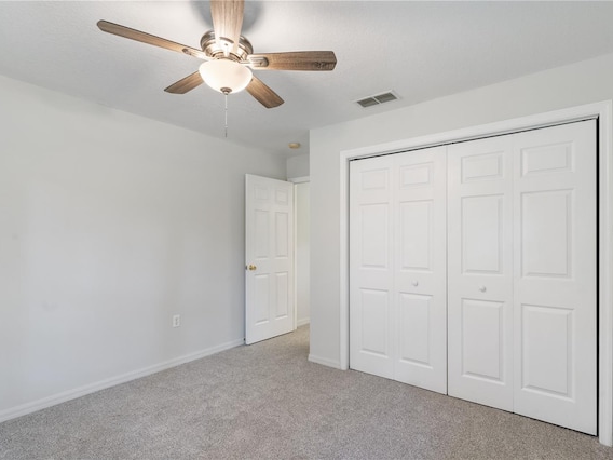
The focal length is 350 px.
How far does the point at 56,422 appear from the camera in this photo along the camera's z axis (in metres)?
2.41

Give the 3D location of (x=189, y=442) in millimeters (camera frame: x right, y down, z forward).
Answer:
(-731, 1326, 2183)

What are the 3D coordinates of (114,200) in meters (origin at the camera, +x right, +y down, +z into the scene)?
(-1.69, -0.26, 3.08)

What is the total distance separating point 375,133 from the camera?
3.22 metres

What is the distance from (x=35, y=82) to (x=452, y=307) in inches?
142

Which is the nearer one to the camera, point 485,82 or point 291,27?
point 291,27

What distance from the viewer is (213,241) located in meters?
3.89

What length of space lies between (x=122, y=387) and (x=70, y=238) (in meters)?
1.33

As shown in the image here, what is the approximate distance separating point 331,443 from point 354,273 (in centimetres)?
153

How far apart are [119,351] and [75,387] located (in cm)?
40

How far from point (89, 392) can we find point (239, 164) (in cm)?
268

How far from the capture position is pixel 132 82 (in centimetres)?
257

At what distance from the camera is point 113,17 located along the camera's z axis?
5.97 feet

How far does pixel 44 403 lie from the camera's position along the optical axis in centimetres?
262

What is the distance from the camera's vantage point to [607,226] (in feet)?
7.13

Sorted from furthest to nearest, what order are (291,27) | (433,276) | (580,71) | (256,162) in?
(256,162), (433,276), (580,71), (291,27)

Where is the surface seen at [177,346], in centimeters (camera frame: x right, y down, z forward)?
(-130, 117, 352)

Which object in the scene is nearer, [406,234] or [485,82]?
[485,82]

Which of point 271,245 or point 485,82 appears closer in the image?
point 485,82

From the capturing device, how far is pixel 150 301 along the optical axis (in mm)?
3319

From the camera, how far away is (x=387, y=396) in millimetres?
2792

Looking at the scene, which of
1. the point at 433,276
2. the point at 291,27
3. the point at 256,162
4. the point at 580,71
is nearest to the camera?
the point at 291,27

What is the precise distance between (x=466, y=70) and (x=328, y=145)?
56.5 inches
